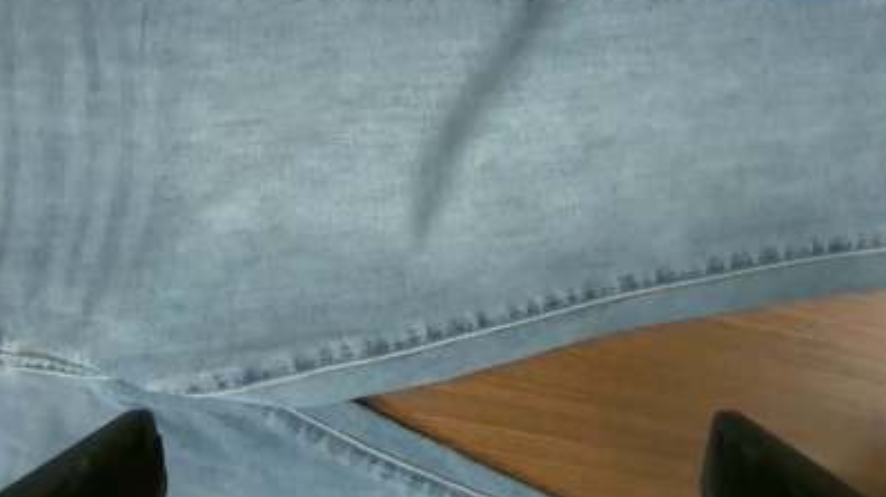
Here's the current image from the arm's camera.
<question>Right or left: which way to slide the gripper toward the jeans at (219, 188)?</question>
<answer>Left.</answer>
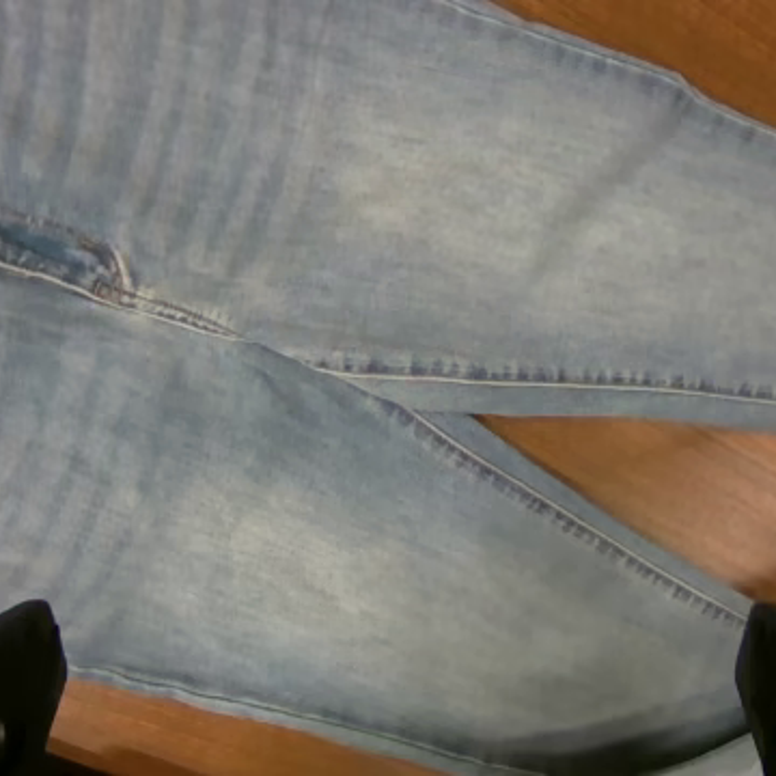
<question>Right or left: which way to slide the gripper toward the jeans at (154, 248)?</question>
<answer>Left.</answer>
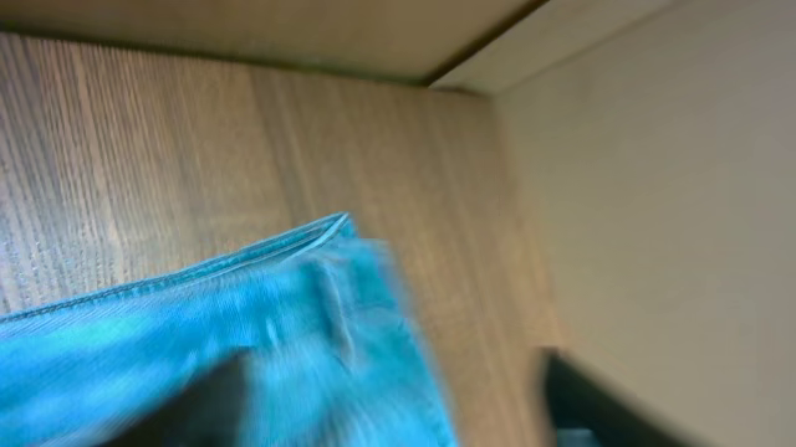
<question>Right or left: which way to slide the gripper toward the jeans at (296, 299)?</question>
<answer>Left.</answer>
